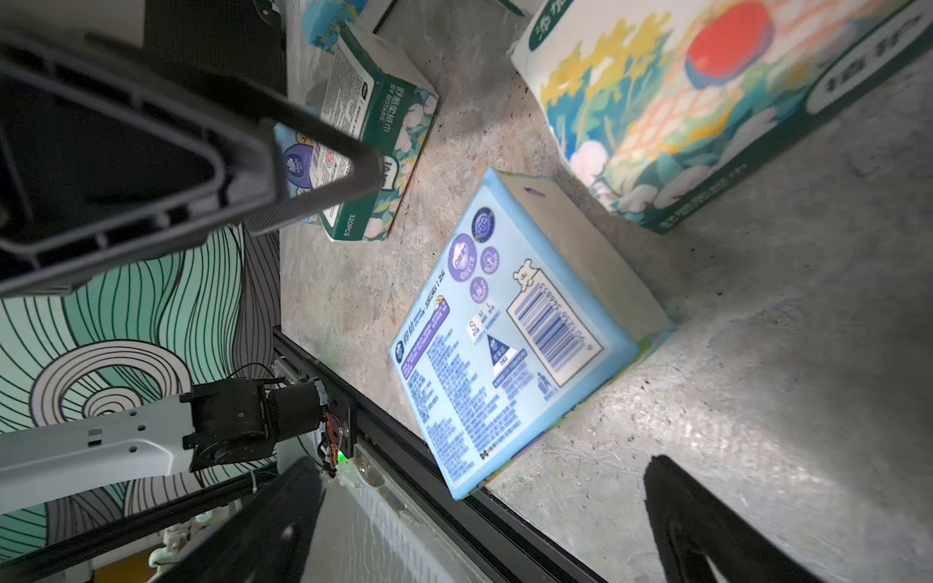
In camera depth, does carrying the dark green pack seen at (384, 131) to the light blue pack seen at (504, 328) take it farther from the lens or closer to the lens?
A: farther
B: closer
B: closer

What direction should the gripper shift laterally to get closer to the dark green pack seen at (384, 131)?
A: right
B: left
B: left

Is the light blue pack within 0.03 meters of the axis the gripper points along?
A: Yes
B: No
A: Yes

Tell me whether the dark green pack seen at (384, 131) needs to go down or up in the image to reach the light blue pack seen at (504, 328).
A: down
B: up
A: down

